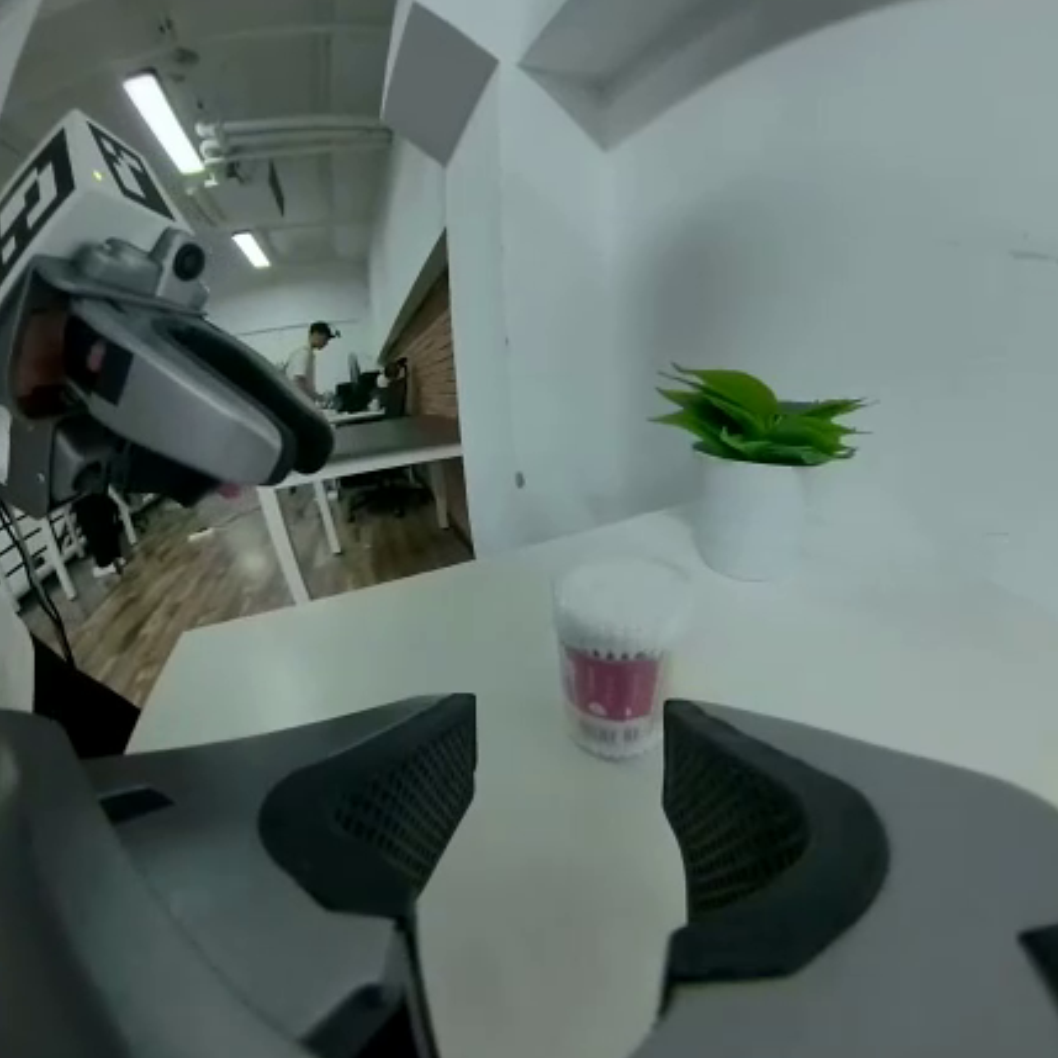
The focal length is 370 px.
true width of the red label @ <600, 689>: 3 cm
